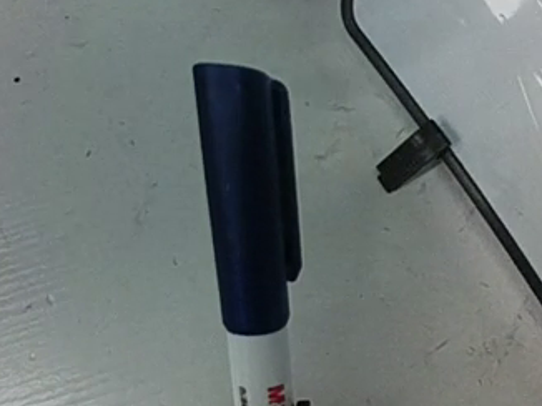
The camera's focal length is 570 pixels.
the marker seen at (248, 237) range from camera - 8.4 cm.
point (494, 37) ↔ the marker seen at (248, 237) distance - 16.9 cm.
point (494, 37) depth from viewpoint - 20.8 cm.
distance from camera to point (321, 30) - 26.7 cm.
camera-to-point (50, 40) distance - 23.9 cm.
